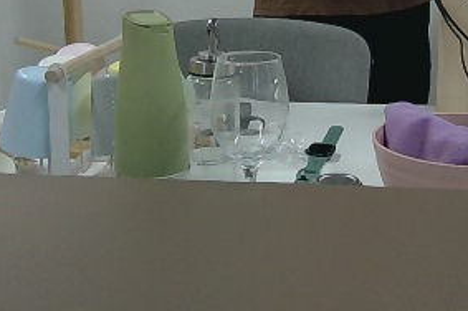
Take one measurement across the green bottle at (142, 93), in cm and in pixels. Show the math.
Actual span ≈ 6.0 cm
Opposite edges: (118, 93), (184, 93)
Apparent span = 184 - 118 = 66 px
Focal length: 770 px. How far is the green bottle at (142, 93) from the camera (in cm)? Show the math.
Depth = focal length · actual span / apparent span = 770 · 6.0 / 66 = 70.0 cm
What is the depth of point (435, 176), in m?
0.727
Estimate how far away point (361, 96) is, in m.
1.361
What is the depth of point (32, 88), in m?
0.792
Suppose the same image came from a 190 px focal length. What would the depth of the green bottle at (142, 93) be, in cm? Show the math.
Depth = focal length · actual span / apparent span = 190 · 6.0 / 66 = 17.3 cm
